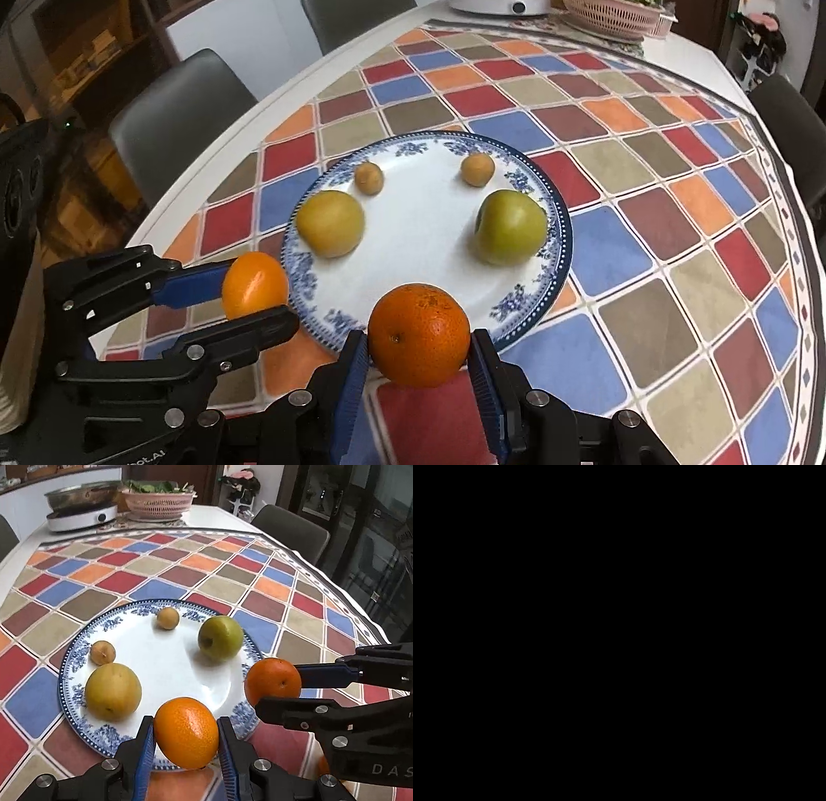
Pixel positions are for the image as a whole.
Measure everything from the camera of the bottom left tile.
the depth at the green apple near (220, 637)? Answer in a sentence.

It's roughly 0.226 metres from the lens.

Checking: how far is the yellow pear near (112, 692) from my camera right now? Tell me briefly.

Estimated at 0.157 metres.

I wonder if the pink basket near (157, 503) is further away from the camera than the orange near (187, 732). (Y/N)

Y

